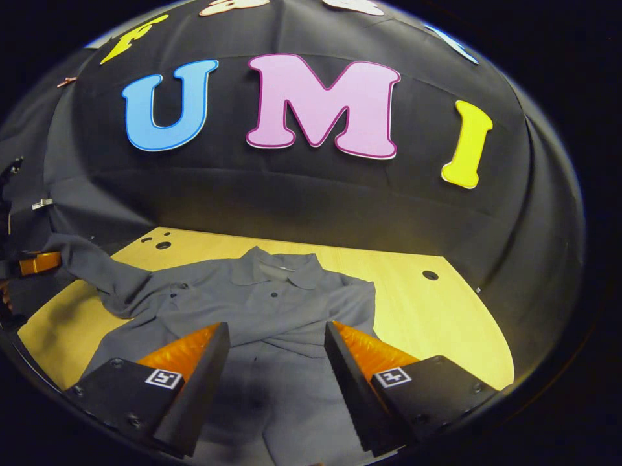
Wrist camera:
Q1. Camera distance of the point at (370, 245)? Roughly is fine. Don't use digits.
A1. twenty-six inches

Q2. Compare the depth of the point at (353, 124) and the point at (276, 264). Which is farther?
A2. the point at (276, 264)

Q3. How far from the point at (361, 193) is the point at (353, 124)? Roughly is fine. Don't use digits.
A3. eight inches

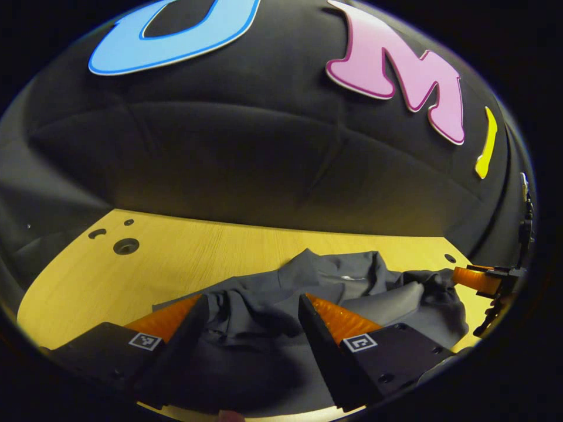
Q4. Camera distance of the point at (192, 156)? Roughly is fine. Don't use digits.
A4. ten inches

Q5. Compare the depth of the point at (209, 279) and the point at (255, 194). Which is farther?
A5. the point at (255, 194)

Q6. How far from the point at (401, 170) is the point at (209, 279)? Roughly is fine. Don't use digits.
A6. sixteen inches

